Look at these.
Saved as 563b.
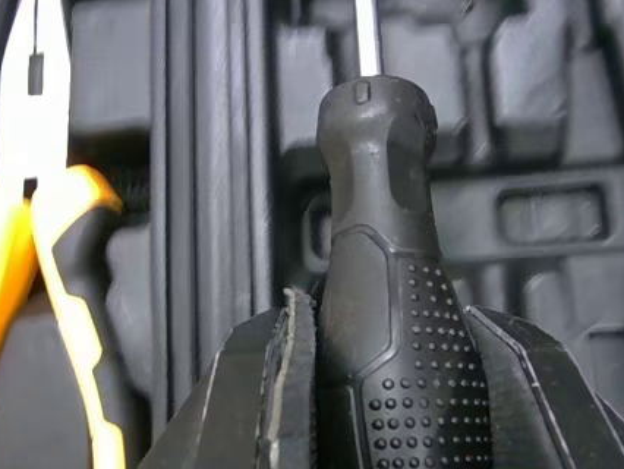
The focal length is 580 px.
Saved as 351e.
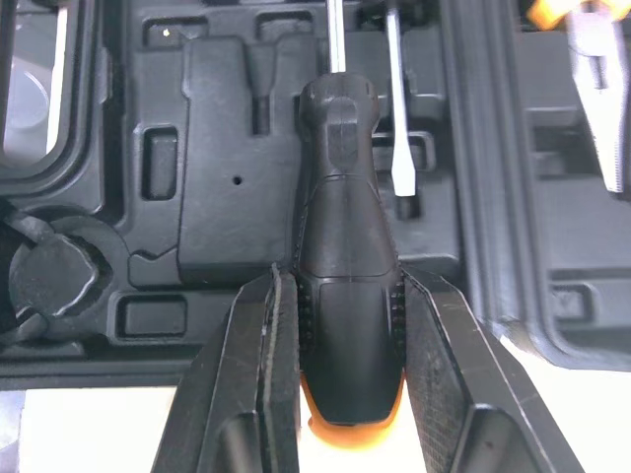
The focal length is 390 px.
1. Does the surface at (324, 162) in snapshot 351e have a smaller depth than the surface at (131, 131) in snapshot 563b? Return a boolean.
true
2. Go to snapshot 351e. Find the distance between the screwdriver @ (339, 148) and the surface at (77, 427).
~5.6 inches
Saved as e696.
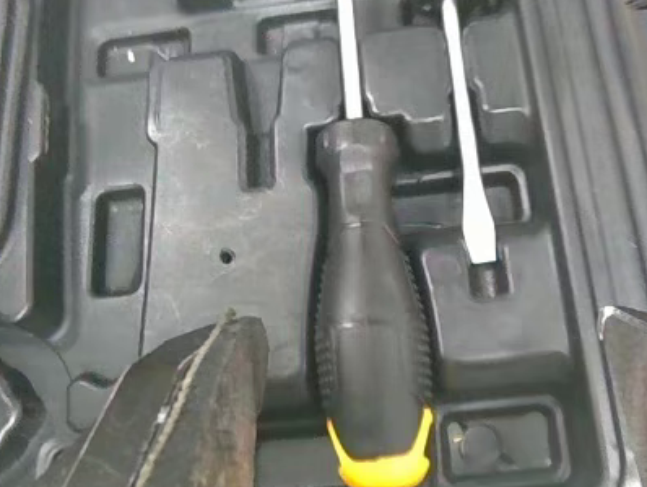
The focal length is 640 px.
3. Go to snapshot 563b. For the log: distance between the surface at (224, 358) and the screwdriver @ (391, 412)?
~0.9 inches
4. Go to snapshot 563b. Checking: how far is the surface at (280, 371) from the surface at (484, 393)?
~1.2 inches
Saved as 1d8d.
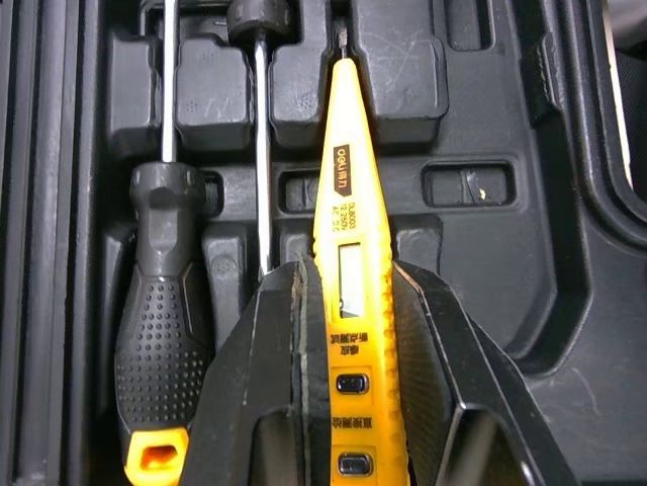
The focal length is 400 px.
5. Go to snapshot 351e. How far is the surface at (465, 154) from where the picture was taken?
~5.3 inches
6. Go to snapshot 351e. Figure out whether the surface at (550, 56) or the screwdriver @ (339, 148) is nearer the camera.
the screwdriver @ (339, 148)
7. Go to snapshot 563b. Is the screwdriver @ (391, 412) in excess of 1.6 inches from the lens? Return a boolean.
true
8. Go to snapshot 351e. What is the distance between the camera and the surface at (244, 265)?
~5.4 inches
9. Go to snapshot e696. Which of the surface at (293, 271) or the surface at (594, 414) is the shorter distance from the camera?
the surface at (594, 414)
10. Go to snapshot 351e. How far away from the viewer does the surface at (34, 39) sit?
~6.2 inches
